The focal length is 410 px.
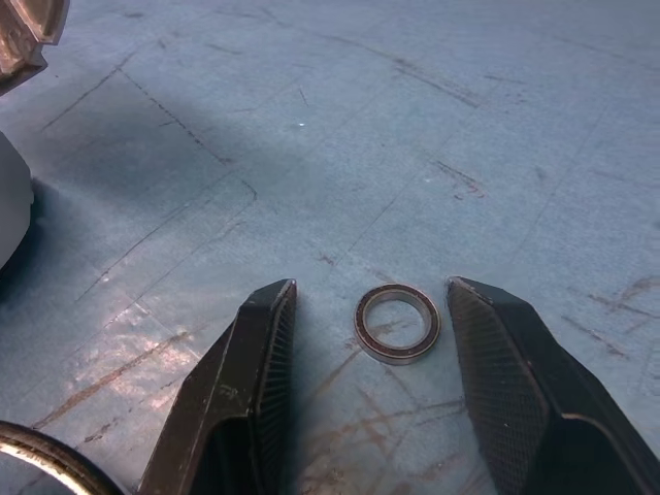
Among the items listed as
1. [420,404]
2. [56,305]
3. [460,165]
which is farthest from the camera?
[460,165]

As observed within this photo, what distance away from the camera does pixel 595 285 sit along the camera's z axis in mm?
112

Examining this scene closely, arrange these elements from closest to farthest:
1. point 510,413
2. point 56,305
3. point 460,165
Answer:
point 510,413, point 56,305, point 460,165

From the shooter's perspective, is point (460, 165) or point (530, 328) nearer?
point (530, 328)

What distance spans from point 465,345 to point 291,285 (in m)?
0.044

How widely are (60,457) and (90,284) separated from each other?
50 millimetres

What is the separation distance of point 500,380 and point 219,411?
5.0 centimetres

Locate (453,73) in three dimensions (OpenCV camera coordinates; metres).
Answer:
(0.055, -0.075, 0.174)

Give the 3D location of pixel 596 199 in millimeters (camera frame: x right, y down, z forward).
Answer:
(87, -16, 130)

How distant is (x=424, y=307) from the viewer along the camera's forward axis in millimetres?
104

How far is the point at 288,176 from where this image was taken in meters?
0.138

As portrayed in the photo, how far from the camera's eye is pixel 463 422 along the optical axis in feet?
0.291

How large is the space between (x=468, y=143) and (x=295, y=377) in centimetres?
10.3

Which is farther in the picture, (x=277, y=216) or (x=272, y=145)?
(x=272, y=145)

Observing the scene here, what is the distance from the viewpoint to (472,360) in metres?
0.089

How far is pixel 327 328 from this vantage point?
10.4 centimetres

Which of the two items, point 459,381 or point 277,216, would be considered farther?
point 277,216

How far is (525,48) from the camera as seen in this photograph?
0.184 meters

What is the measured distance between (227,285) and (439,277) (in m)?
0.059

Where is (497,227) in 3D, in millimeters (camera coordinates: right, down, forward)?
(52, -6, 124)

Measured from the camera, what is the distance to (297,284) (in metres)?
0.112

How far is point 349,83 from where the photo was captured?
0.564 ft
